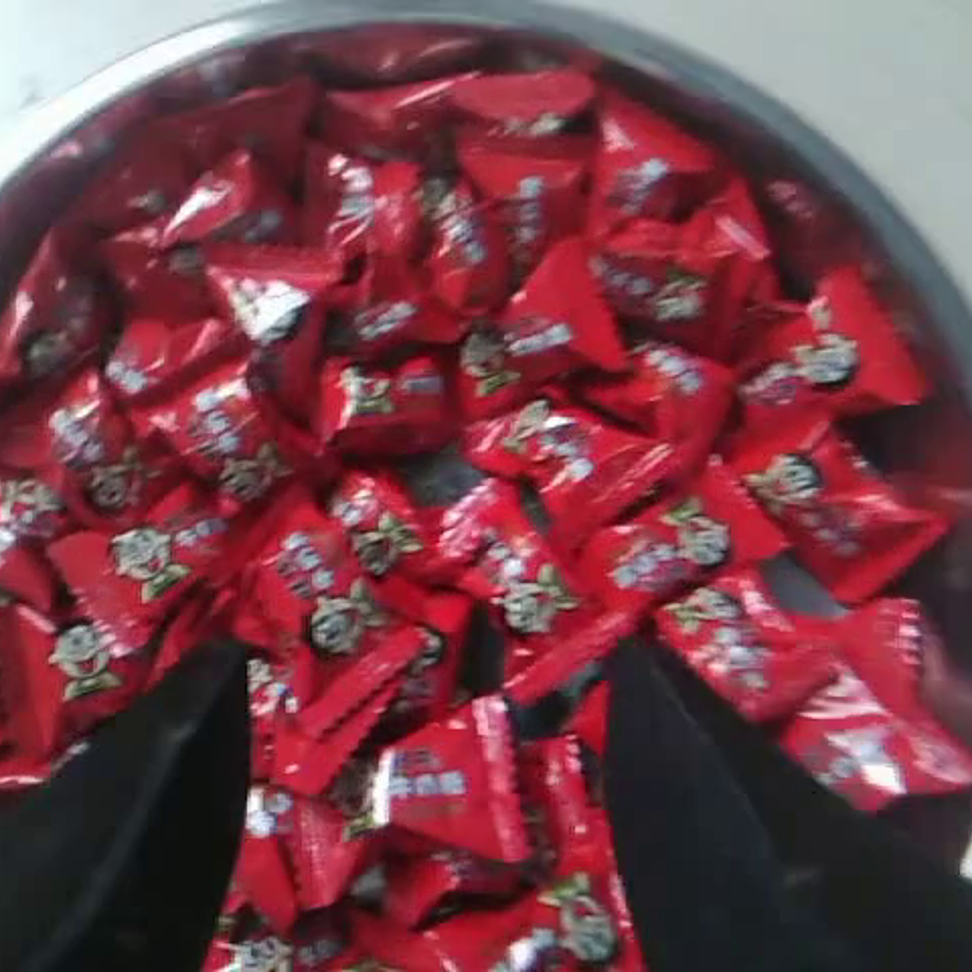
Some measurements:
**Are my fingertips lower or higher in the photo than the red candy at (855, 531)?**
lower

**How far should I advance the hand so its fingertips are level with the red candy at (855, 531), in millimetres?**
81

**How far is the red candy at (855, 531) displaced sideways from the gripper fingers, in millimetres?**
86 right

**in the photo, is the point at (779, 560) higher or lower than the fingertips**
higher

